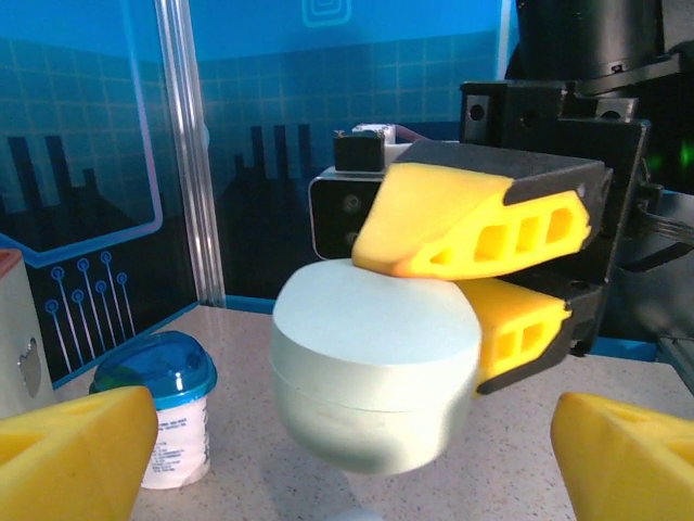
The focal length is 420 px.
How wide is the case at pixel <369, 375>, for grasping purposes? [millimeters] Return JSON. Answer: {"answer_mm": 37}
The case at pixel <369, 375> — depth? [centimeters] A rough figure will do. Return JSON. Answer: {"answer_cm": 7}
